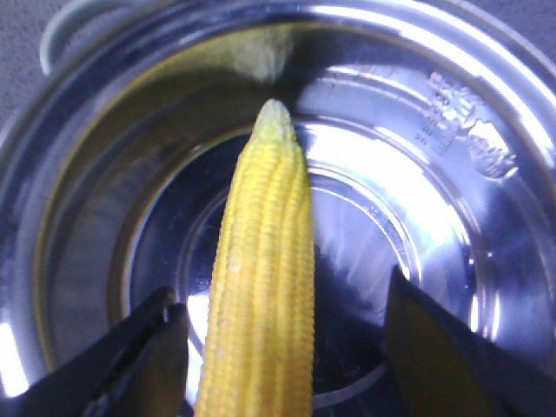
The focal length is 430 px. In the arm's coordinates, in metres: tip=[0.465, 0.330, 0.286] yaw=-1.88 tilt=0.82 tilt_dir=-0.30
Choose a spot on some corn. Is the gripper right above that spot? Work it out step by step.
Corn: pixel (260, 295)
Spot straight below the gripper: (288, 338)
Error right in the image ≈ -0.010 m
Error up in the image ≈ 0.016 m
Image right, in the arm's axes = (cos(yaw), sin(yaw)) = (cos(-1.88), sin(-1.88)) = (-0.304, -0.953)
Image up, in the arm's axes = (-sin(yaw), cos(yaw)) = (0.953, -0.304)
Move = error right × image right + error up × image up = -0.010 × (-0.304, -0.953) + 0.016 × (0.953, -0.304) = (0.018, 0.005) m
Goal = tip + move = (0.465, 0.330) + (0.018, 0.005) = (0.483, 0.335) m
Length of the move = √(0.018² + 0.005²) = 0.019 m
Lined up (within 0.02 m)? 0.019 < 0.02, so yes
